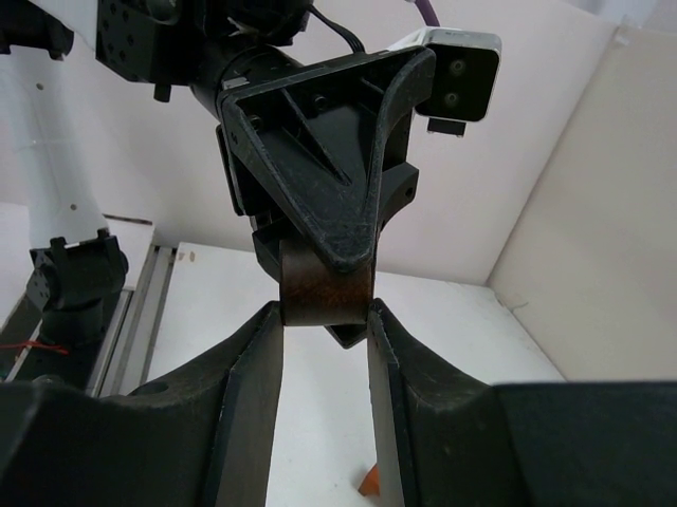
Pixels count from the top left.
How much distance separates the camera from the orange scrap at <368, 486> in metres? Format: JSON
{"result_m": 0.446}
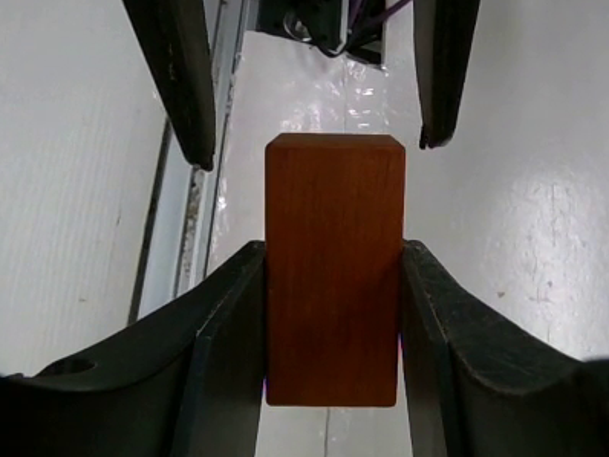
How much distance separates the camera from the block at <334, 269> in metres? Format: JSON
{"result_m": 0.131}
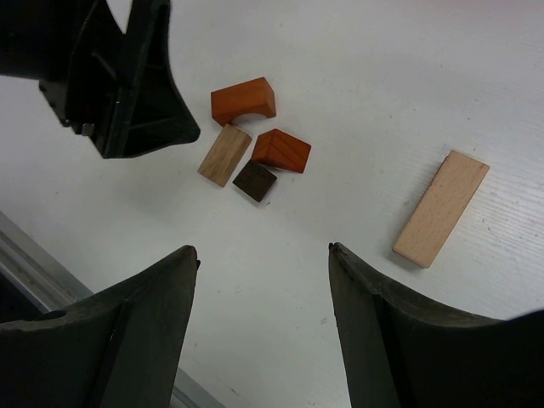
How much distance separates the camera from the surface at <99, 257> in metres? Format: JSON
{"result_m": 0.386}
